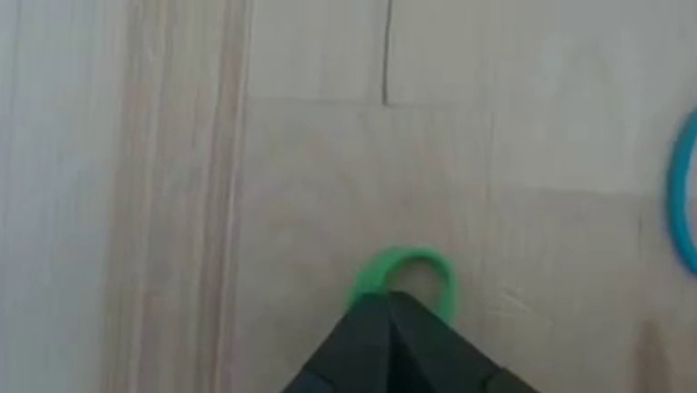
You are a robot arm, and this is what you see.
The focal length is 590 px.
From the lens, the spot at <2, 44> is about 4.0 in away.
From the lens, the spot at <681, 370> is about 3.9 in away.
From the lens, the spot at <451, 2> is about 4.0 in away.
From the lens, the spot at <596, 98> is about 4.0 in away.
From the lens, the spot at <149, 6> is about 4.0 in away.
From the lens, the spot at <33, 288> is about 3.8 in away.
